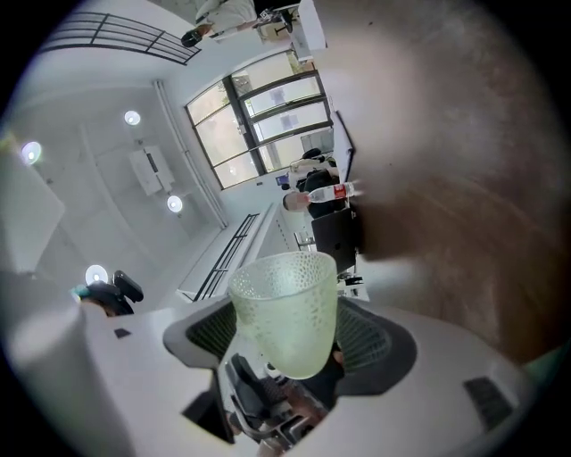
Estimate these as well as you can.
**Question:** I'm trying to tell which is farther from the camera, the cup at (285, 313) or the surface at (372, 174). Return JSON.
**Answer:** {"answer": "surface at (372, 174)"}

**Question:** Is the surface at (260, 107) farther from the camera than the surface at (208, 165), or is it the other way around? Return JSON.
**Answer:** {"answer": "surface at (208, 165)"}

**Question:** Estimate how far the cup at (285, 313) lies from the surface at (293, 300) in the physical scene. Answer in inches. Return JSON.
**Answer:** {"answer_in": 0.4}

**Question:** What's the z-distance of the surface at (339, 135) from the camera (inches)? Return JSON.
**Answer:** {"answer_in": 17.4}

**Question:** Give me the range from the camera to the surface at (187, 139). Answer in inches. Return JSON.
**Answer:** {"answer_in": 130.9}

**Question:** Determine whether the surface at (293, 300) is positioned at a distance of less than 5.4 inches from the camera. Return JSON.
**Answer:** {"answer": true}

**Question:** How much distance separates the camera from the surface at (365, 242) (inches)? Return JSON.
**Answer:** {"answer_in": 19.4}

